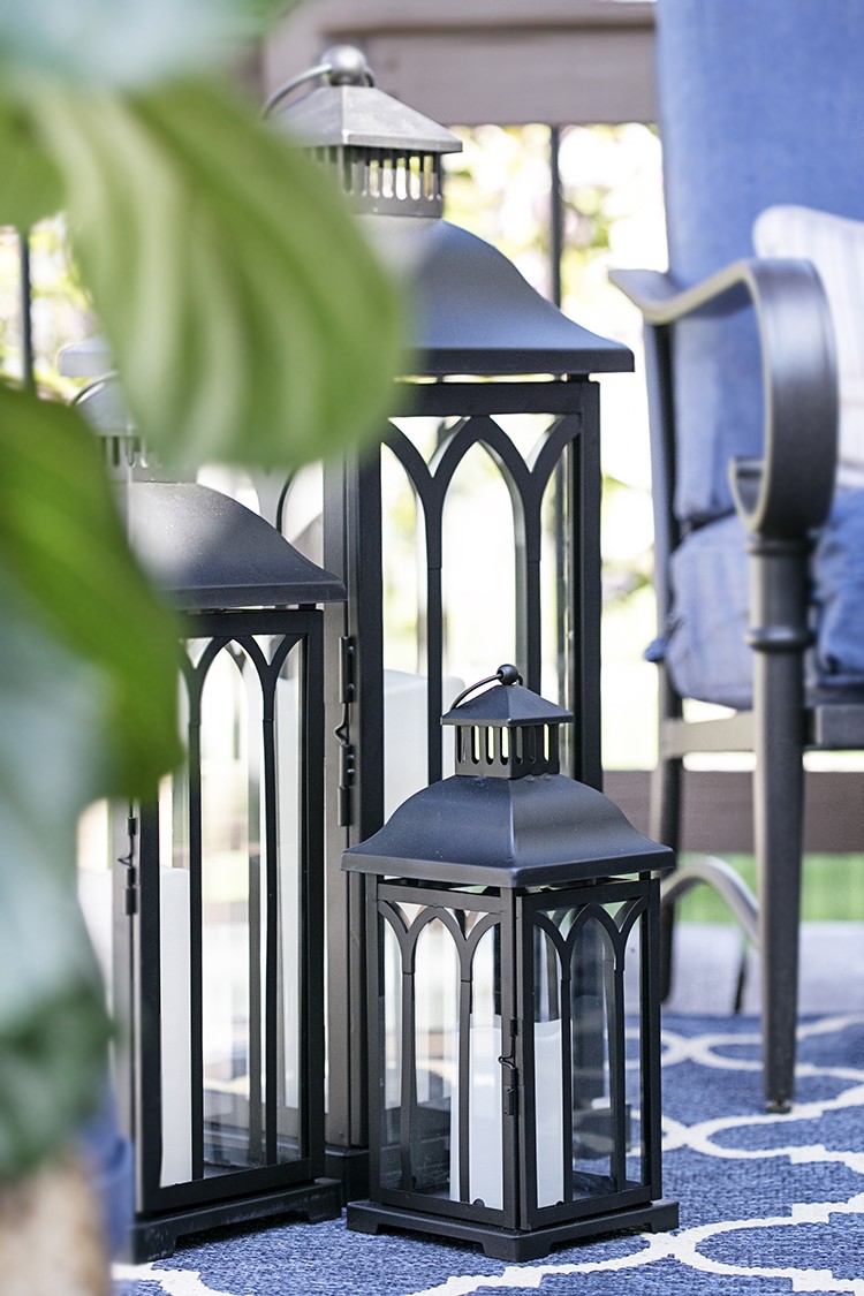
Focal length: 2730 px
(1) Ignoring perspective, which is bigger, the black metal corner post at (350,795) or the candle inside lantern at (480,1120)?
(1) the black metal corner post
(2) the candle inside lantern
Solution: 1
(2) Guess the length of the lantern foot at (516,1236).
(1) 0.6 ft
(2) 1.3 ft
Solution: 1
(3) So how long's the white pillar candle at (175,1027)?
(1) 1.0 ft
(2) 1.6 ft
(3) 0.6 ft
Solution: 3
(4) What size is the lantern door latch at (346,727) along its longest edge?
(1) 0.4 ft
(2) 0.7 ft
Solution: 1
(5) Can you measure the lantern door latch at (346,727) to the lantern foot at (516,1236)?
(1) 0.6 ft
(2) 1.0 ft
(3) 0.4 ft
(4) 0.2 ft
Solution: 2
